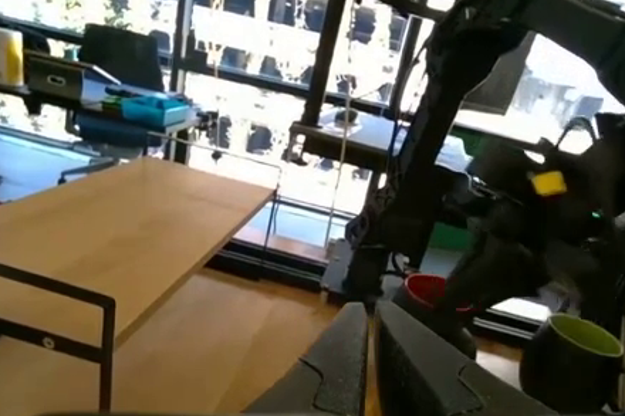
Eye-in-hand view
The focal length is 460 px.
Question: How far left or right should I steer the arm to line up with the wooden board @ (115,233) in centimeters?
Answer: Left 20.3 cm.

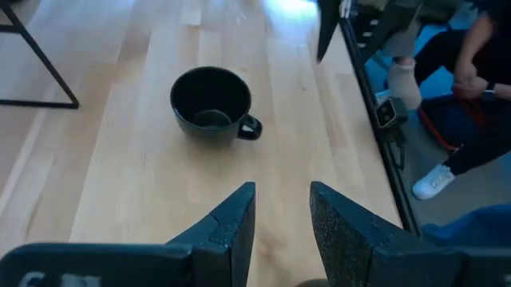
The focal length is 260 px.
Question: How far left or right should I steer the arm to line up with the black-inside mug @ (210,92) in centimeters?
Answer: Left 8.7 cm.

